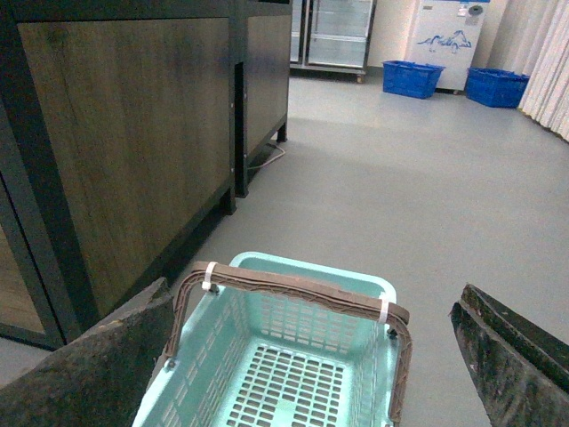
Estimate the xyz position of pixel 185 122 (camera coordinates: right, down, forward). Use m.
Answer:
(-0.206, -0.201, 0.740)

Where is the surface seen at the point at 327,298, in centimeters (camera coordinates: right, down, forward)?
(5.0, 9.2, 40.7)

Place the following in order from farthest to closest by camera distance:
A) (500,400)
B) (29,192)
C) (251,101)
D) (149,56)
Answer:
1. (251,101)
2. (149,56)
3. (29,192)
4. (500,400)

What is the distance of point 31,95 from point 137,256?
1.044 feet

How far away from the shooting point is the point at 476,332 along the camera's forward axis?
0.087 meters

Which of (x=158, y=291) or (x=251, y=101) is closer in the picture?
(x=158, y=291)

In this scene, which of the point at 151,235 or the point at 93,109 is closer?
the point at 93,109

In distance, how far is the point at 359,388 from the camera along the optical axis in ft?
1.890

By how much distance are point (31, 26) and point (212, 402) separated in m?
0.546

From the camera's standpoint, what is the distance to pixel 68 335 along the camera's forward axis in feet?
1.759

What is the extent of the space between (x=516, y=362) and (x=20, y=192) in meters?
0.497

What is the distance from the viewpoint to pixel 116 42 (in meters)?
0.498

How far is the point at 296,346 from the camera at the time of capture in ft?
2.289

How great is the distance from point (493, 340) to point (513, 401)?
0.041 ft

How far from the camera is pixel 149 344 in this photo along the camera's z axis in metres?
0.088

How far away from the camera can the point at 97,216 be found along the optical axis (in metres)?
0.515

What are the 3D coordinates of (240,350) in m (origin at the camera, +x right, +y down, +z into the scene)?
(-0.080, 0.243, 0.651)

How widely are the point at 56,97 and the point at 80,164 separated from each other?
89 millimetres

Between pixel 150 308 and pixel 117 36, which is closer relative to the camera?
pixel 150 308

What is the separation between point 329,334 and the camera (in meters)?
0.670

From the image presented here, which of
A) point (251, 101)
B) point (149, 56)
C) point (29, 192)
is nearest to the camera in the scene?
point (29, 192)

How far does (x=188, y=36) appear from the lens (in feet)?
2.303

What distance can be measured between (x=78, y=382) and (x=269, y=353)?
660 mm
